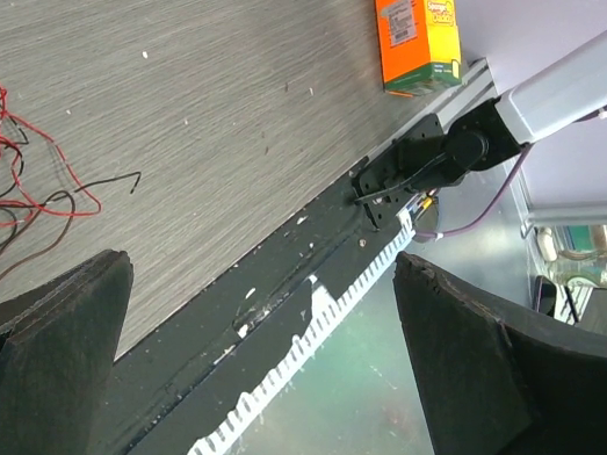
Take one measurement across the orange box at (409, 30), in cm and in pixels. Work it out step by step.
Real size ≈ 9.2 cm
Edges: (379, 34), (456, 25)
Size in the image = √((456 - 379)² + (34 - 25)²) = 78 px
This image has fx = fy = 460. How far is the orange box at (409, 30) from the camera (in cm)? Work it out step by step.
Distance from the camera = focal length · real size / size in the image = 460 · 9.2 / 78 = 54.3 cm
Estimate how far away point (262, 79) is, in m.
0.440
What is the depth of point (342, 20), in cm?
52.3
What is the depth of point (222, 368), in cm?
38.7
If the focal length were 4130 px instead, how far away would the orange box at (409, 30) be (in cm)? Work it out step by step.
Distance from the camera = focal length · real size / size in the image = 4130 · 9.2 / 78 = 487.1 cm
